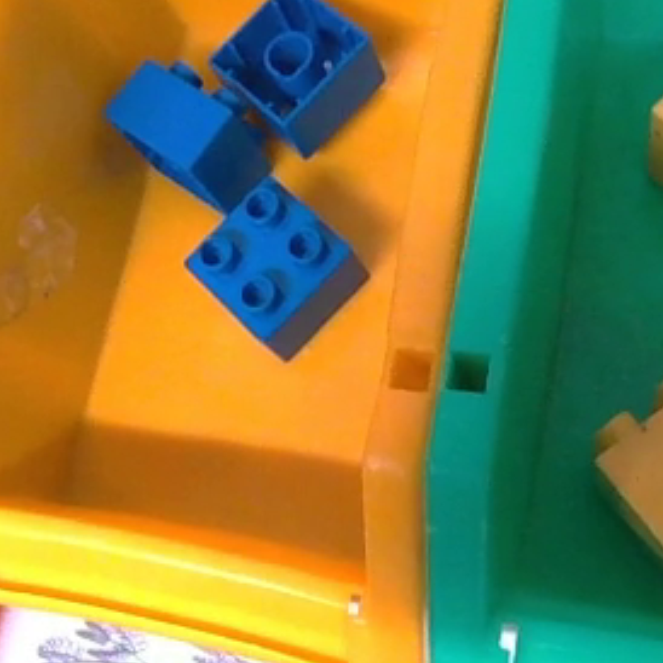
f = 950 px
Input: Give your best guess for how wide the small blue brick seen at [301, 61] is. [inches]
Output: Around 1.4 inches, I'd say.
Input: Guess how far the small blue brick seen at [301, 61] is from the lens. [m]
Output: Its depth is about 0.248 metres.
